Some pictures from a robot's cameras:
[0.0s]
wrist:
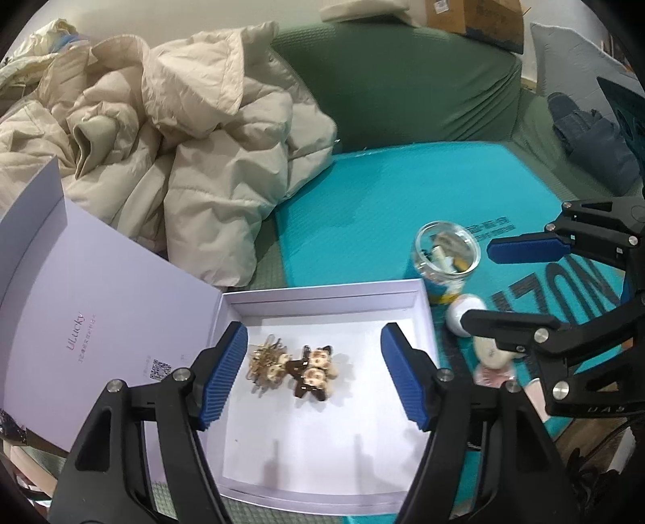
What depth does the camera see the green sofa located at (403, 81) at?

The camera sees the green sofa located at (403, 81) at a depth of 440 mm.

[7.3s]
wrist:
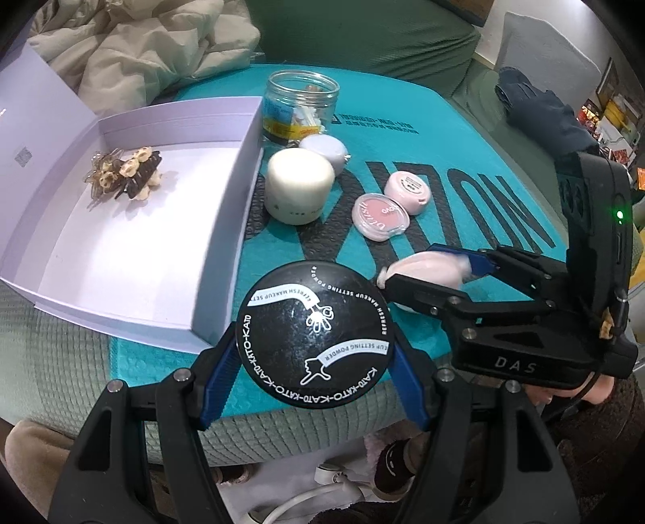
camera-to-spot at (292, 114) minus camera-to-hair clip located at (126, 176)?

The front-to-back separation from the hair clip located at (126, 176) back to the spot at (292, 114) is 54 mm.

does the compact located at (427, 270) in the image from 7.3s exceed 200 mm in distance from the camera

no

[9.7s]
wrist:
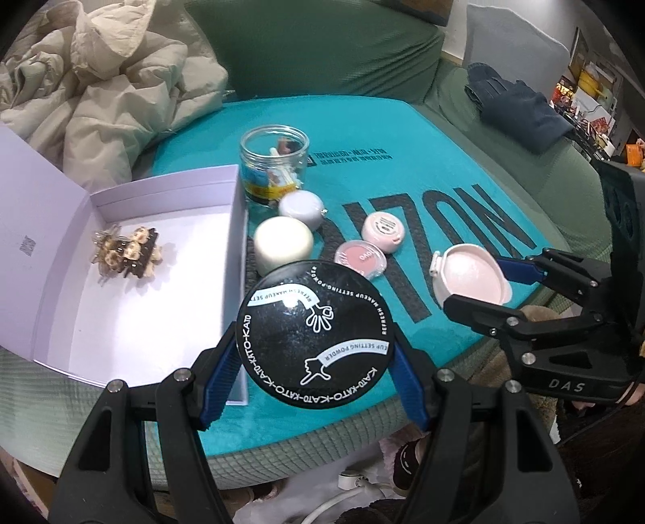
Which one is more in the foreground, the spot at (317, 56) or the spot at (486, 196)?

Of the two, the spot at (317, 56) and the spot at (486, 196), the one nearest the camera is the spot at (486, 196).

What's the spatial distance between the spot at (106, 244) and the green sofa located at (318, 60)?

A string stretched from the spot at (106, 244) to the green sofa located at (318, 60) would measure 626 mm.

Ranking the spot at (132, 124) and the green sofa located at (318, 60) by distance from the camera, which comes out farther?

Between the spot at (132, 124) and the green sofa located at (318, 60), the one lying at greater depth is the green sofa located at (318, 60).

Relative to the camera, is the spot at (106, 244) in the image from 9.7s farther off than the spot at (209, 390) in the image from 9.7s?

yes

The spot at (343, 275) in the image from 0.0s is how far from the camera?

From the lens, the spot at (343, 275) in the image from 0.0s is about 325 mm away.

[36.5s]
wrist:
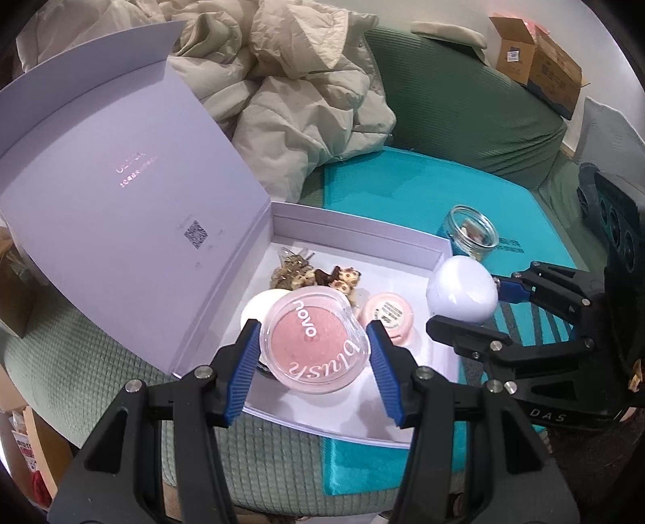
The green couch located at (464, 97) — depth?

The scene depth at the green couch located at (464, 97) is 451 mm.

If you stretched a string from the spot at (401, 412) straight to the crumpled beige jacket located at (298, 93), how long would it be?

The crumpled beige jacket located at (298, 93) lies at a distance from the spot at (401, 412) of about 384 mm.

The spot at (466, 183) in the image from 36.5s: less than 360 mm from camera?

no

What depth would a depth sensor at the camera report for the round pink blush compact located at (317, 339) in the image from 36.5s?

The round pink blush compact located at (317, 339) in the image from 36.5s sits 99 mm from the camera.

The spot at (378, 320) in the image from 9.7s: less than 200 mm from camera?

yes

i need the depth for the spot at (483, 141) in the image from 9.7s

In camera coordinates, the spot at (483, 141) in the image from 9.7s has a depth of 558 mm.

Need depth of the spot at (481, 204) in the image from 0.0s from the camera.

The distance from the camera to the spot at (481, 204) in the image from 0.0s comes out to 375 mm.

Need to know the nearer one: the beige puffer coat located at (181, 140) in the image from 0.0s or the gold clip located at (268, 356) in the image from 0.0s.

Depth-wise, of the beige puffer coat located at (181, 140) in the image from 0.0s and the gold clip located at (268, 356) in the image from 0.0s, the nearer is the gold clip.

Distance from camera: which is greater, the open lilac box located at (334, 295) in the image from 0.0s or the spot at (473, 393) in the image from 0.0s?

Looking at the open lilac box located at (334, 295) in the image from 0.0s and the spot at (473, 393) in the image from 0.0s, the one further back is the open lilac box located at (334, 295) in the image from 0.0s.

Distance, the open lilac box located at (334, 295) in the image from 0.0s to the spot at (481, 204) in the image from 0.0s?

In the real scene, the open lilac box located at (334, 295) in the image from 0.0s and the spot at (481, 204) in the image from 0.0s are separated by 340 mm, point to point.

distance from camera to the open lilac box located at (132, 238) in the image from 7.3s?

From where the picture was taken, the open lilac box located at (132, 238) in the image from 7.3s is about 165 mm away.

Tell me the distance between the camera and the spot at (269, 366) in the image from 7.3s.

The camera sees the spot at (269, 366) in the image from 7.3s at a depth of 82 mm.

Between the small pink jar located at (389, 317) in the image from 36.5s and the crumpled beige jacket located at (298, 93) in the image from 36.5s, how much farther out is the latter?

The depth of the crumpled beige jacket located at (298, 93) in the image from 36.5s exceeds that of the small pink jar located at (389, 317) in the image from 36.5s by 101 mm.

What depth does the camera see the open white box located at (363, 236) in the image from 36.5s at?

Relative to the camera, the open white box located at (363, 236) in the image from 36.5s sits at a depth of 287 mm.

